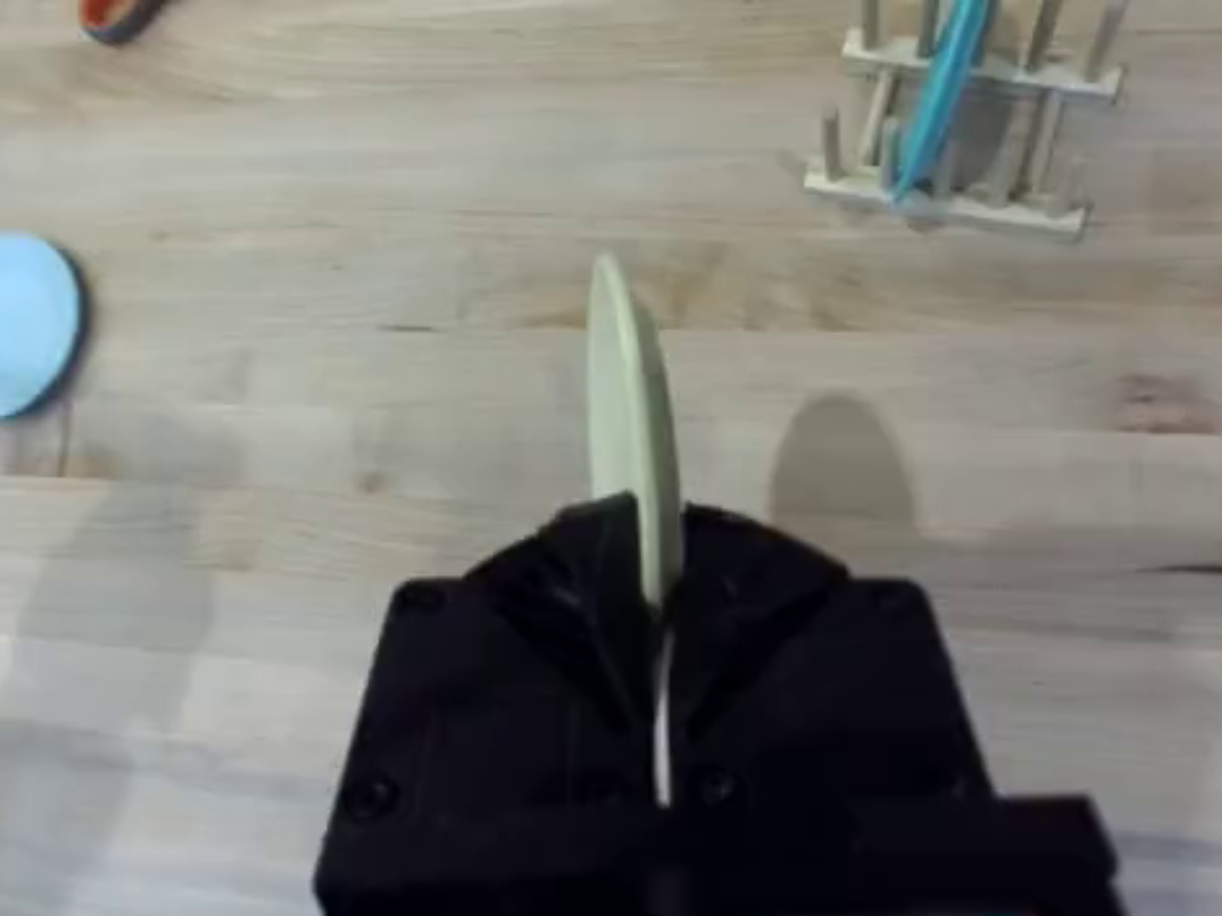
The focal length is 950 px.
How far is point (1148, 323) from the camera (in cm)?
42.3
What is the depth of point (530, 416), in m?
0.48
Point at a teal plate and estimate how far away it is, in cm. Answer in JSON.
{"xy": [945, 79], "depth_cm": 34.6}
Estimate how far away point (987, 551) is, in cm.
42.4
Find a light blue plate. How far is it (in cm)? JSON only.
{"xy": [1, 325], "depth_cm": 56.9}
